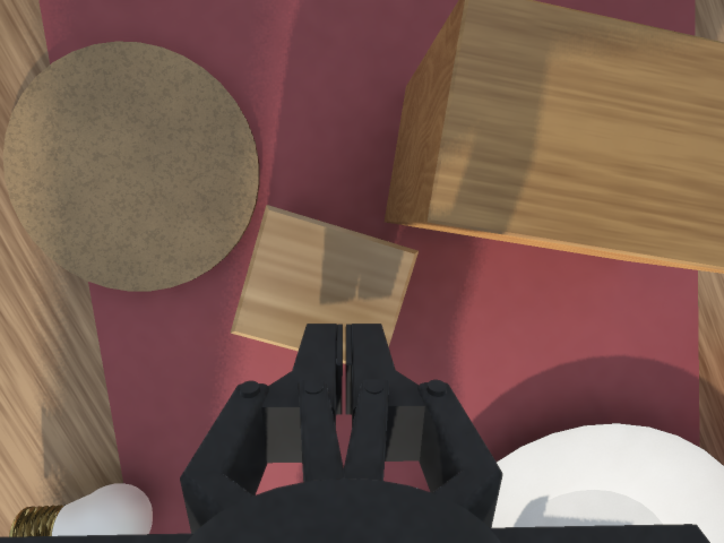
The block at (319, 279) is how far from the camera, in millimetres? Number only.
150
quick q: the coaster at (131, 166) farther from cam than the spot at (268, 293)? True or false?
True
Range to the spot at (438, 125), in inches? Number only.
4.8
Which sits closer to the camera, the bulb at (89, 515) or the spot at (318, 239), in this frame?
spot at (318, 239)
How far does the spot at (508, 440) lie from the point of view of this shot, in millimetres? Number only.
220
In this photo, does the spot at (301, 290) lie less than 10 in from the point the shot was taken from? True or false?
True
